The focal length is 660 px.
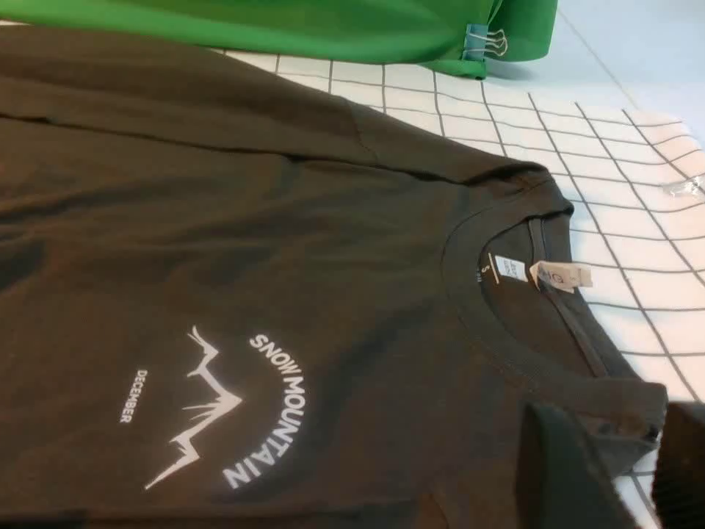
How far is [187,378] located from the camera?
0.295 meters

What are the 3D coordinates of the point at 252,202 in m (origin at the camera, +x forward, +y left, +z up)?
(0.418, 0.062, 0.039)

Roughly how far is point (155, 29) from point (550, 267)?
1.377ft

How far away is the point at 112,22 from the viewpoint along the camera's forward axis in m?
0.606

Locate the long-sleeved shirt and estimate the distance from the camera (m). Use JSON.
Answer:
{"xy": [187, 242], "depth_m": 0.375}

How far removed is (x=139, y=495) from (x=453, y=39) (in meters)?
0.523

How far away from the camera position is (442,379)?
31.7 centimetres

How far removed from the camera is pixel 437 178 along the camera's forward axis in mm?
481

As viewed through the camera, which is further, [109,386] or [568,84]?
[568,84]

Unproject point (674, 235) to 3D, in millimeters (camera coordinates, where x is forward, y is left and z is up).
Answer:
(464, -227, 20)

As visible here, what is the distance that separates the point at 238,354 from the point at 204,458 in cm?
6.0

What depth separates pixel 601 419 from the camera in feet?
1.008

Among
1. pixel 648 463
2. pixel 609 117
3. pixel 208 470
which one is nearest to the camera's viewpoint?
pixel 208 470

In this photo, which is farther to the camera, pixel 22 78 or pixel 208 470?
pixel 22 78

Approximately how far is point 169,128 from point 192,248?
143mm

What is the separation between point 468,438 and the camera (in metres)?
0.290

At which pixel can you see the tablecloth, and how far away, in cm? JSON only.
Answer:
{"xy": [701, 294], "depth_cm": 40.8}

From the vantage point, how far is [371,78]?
2.005 feet

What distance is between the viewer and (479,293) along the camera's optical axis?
37.6cm
